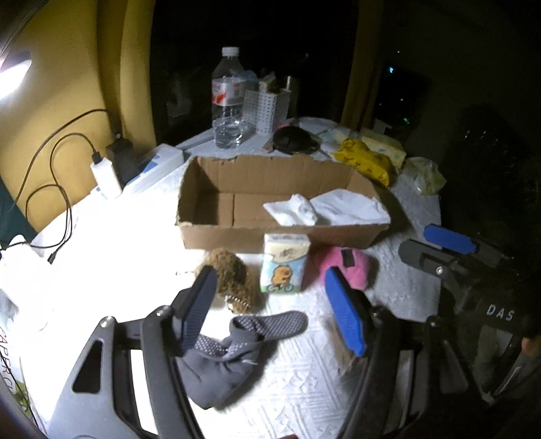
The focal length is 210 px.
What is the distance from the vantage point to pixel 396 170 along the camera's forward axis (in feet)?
1.493

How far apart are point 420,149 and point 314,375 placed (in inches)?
90.70

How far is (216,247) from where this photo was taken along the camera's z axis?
0.238 metres

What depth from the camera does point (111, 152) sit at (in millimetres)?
240

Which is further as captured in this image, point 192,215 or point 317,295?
point 192,215

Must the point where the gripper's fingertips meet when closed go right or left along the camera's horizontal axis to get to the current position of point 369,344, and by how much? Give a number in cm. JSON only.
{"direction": "right", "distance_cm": 3.8}

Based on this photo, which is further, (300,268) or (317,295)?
(317,295)

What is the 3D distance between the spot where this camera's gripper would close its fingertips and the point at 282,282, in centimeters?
9.3

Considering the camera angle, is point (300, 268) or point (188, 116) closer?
point (300, 268)

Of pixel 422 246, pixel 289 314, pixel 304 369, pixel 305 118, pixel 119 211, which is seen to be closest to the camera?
pixel 422 246

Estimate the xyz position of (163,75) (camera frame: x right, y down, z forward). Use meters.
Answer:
(-0.227, -0.307, 0.323)

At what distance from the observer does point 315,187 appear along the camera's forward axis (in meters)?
0.340

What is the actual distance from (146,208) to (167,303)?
16.4 cm

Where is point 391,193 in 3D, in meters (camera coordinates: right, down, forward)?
(0.275, -0.054, 0.404)

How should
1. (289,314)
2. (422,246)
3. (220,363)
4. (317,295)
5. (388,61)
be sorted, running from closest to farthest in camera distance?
(422,246) → (220,363) → (289,314) → (317,295) → (388,61)

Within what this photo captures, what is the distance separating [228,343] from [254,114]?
485 mm

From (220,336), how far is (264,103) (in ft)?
1.548

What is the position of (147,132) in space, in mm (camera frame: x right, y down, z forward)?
(-234, -163, 324)

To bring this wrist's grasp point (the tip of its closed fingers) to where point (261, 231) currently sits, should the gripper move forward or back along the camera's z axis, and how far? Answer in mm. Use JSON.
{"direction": "forward", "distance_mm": 82}

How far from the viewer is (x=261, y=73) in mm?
454

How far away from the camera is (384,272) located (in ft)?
0.868

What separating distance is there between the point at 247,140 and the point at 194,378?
469 mm

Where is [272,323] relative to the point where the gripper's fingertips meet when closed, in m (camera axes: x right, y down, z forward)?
(0.004, 0.075, 0.066)

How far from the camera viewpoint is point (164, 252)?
24.4cm

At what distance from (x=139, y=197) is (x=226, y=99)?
24.3cm

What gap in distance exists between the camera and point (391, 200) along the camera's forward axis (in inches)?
15.21

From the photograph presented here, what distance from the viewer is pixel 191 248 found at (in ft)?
0.780
